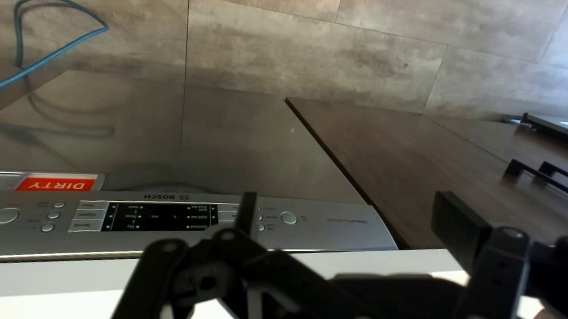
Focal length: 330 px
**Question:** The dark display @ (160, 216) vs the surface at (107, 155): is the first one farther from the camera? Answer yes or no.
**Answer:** No

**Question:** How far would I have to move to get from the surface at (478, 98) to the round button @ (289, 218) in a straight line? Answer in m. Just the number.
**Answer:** 1.272

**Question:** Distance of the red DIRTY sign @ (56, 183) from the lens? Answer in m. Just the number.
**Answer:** 0.389

